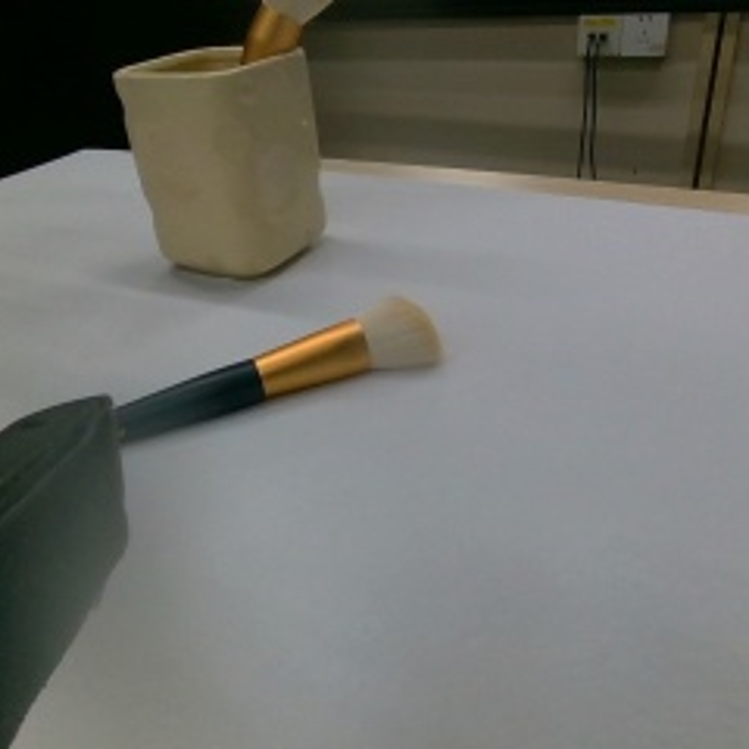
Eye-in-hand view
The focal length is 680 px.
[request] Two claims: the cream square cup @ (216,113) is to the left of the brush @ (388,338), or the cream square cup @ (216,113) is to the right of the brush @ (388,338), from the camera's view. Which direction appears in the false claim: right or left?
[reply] right
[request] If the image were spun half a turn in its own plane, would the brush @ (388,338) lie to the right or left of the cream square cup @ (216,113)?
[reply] left
